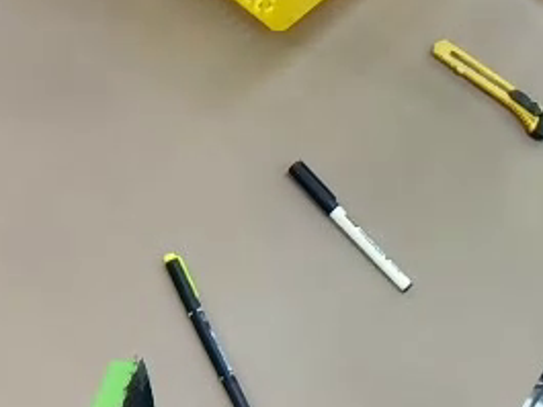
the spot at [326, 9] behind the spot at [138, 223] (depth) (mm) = 144
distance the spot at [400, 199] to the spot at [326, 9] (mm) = 209
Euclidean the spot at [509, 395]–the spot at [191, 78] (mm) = 378
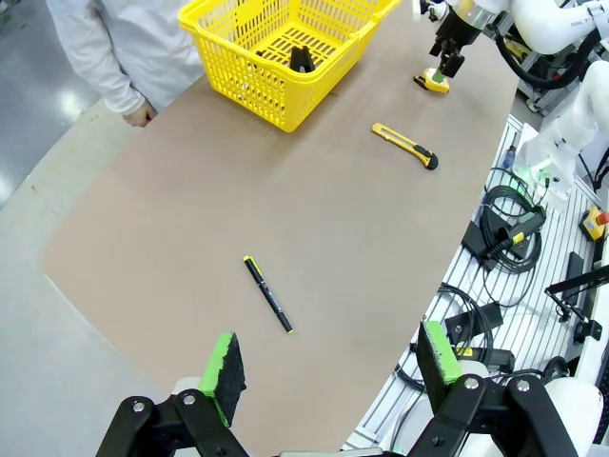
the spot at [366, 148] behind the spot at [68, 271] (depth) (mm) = 144
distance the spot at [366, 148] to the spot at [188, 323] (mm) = 438
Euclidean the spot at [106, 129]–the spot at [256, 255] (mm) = 1622
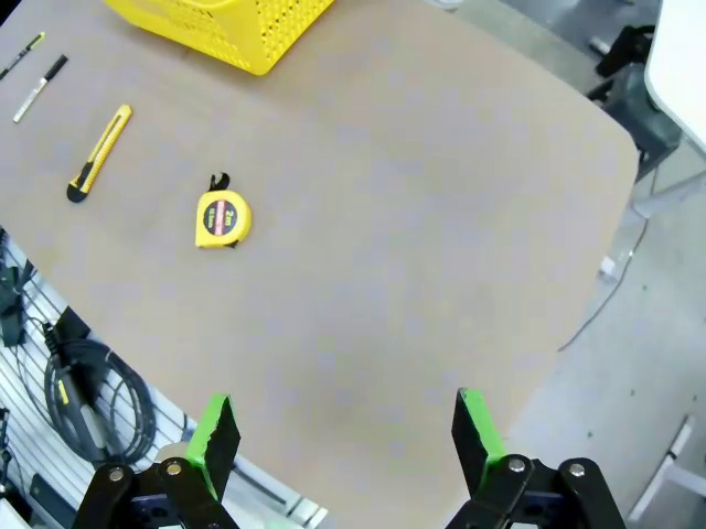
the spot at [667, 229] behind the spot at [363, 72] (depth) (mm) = 735
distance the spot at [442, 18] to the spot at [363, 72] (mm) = 128
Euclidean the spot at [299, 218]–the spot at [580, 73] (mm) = 1508
